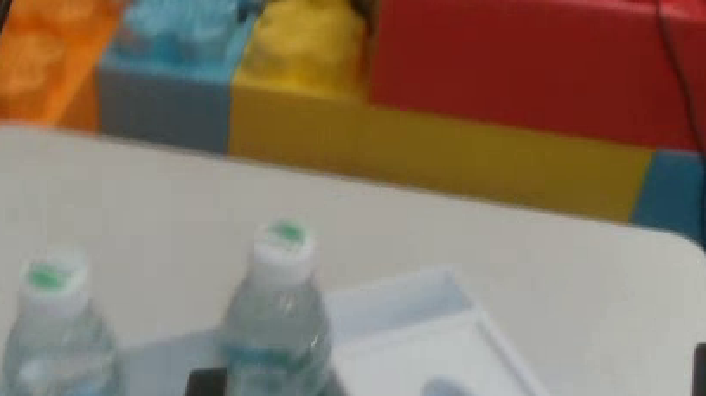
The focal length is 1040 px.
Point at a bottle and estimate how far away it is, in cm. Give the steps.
Position in the image: (63, 372)
Edge pixels: (5, 388), (120, 375)
Span in pixels = √((120 - 5)² + (388 - 375)²) = 116 px
Actual span ≈ 5.5 cm
Distance from the camera = focal length × actual span / span in pixels = 1040 × 5.5 / 116 = 49.3 cm
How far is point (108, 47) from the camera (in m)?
1.172
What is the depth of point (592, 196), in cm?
113.2
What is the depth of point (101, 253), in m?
0.767
